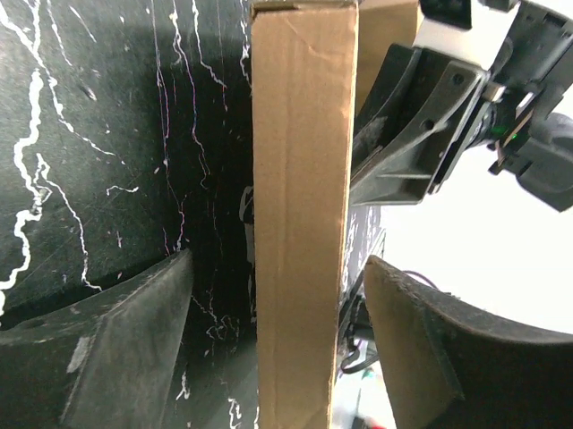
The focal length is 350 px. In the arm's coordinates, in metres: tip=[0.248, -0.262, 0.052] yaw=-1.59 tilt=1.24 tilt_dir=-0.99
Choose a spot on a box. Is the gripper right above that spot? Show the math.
Box: pixel (307, 55)
Spot straight below the gripper: (202, 248)
Gap right in the image ≈ -0.028 m (measured in the arm's xy plane; from this camera angle, the point appears right of the landing spot)
Gap up in the image ≈ 0.075 m
Image right, in the arm's axes = (cos(yaw), sin(yaw)) = (cos(-1.59), sin(-1.59)) = (-0.019, -1.000)
Image up, in the arm's axes = (-sin(yaw), cos(yaw)) = (1.000, -0.019)
Move = gap right × image right + gap up × image up = -0.028 × (-0.019, -1.000) + 0.075 × (1.000, -0.019) = (0.076, 0.027) m
Target = tip + move = (0.248, -0.262) + (0.076, 0.027) = (0.324, -0.235) m
Distance to move = √(0.076² + 0.027²) = 0.081 m
Lined up (within 0.02 m)? 0.081 ≥ 0.02, so no
